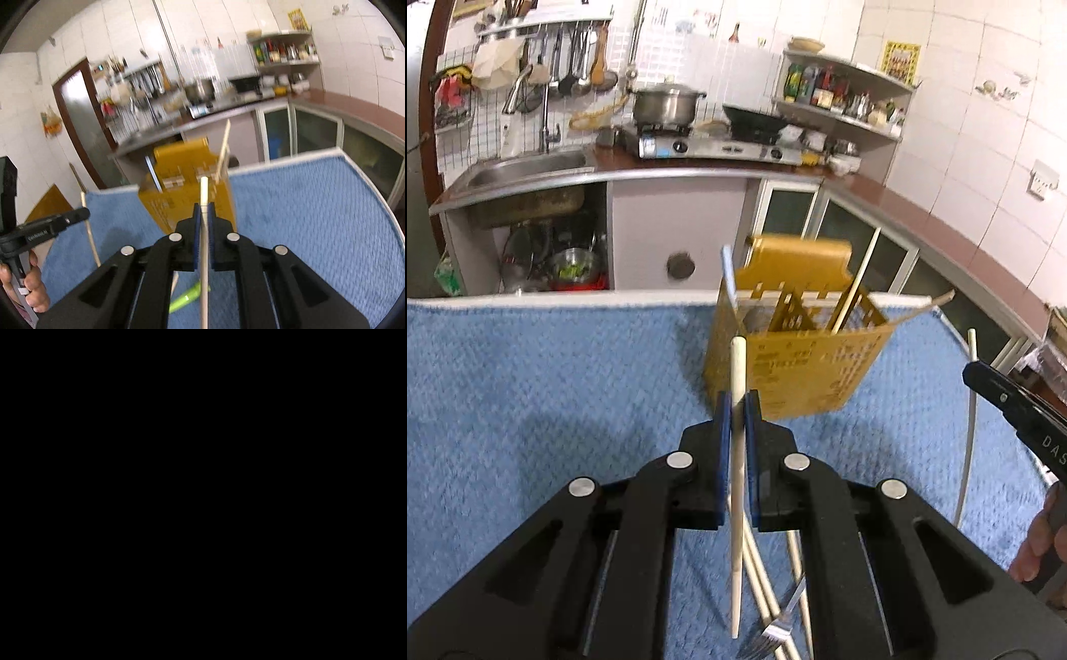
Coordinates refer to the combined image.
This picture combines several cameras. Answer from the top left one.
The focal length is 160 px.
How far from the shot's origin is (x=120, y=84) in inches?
47.07

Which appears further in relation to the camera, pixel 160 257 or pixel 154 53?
pixel 154 53

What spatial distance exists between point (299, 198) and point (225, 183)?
0.196 meters

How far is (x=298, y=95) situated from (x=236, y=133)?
67.0cm

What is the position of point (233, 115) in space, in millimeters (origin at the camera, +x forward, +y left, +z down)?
(1116, -231, -387)

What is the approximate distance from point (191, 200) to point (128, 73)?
1.539 m

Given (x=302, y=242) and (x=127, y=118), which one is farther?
(x=127, y=118)

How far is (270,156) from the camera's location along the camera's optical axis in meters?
1.300

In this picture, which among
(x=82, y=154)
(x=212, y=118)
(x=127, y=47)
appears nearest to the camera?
(x=212, y=118)

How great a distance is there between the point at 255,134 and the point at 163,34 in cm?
136.1

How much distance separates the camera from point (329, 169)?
31.6 cm

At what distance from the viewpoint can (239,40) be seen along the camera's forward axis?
1.250 metres

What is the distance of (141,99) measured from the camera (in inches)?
54.37

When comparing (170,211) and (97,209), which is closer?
(170,211)

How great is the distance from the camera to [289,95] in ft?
3.601

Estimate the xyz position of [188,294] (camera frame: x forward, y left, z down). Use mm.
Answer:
(180, 23, 200)

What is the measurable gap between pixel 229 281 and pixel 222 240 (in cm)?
18.8

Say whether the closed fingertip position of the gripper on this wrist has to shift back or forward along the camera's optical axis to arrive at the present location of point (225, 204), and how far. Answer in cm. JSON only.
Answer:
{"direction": "forward", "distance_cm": 10.8}

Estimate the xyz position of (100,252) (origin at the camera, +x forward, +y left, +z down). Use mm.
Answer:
(296, 268, 228)

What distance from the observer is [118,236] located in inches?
13.44

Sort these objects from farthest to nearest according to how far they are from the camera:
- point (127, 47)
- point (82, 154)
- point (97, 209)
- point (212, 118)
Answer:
point (82, 154), point (127, 47), point (212, 118), point (97, 209)

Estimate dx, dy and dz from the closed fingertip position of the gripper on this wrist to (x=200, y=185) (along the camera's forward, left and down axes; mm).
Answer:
(94, 5, -10)

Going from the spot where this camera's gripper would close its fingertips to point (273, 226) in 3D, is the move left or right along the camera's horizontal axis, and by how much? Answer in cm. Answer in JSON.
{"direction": "right", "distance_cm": 13.3}

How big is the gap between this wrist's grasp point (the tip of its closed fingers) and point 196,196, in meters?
0.103

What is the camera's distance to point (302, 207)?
266 millimetres

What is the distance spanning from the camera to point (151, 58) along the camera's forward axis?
1196 mm

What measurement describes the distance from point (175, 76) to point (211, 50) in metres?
0.493
